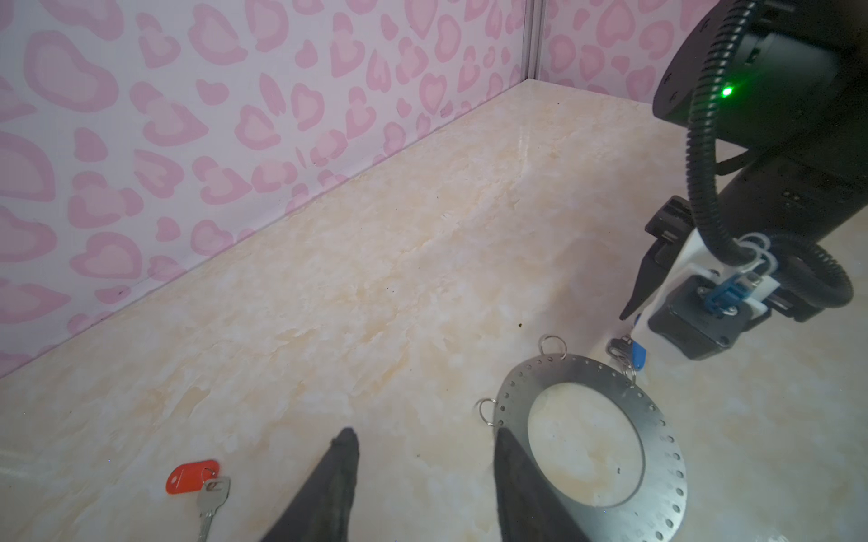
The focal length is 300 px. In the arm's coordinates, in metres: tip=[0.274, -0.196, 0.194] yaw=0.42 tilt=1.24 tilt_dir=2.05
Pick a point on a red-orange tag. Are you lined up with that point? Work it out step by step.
Red-orange tag: at (188, 477)
Where the gripper would land if lowered vertically: (457, 526)
Gap right in the picture: about -0.242 m
Gap up in the picture: about 0.038 m
Picture right, in the arm's axes = (cos(yaw), sin(yaw)) = (cos(0.42), sin(0.42)) = (0.913, 0.408)
Picture up, in the arm's axes = (-sin(yaw), cos(yaw)) = (-0.408, 0.913)
Move = gap right * picture right + gap up * picture up = -0.242 * (0.913, 0.408) + 0.038 * (-0.408, 0.913) = (-0.236, -0.064) m
Target = tip + move = (0.274, -0.196) + (-0.236, -0.064) = (0.038, -0.260) m
Distance to move = sqrt((-0.236)^2 + (-0.064)^2) = 0.245 m
Lined up (within 0.02 m)? 0.245 >= 0.02, so no
